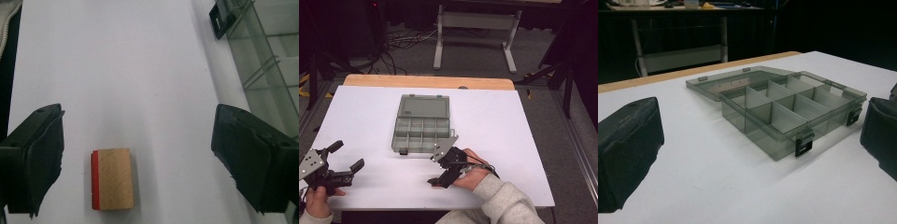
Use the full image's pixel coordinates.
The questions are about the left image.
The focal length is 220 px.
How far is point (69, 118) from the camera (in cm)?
16.4
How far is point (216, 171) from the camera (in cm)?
14.7
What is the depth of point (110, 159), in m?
0.136
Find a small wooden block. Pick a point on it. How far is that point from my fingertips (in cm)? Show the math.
Where the fingertips would meet: pixel (137, 115), depth: about 11.2 cm
Small wooden block: pixel (111, 179), depth: about 13.2 cm
Forward = object depth - fingertip depth = 13.2 - 11.2 = 2.0 cm
Right of the fingertips: about -1.4 cm
Down from the fingertips: about 3.9 cm
Distance = sqrt(forward^2 + right^2 + down^2) = sqrt(2.0^2 + (-1.4)^2 + 3.9^2) = 4.6 cm
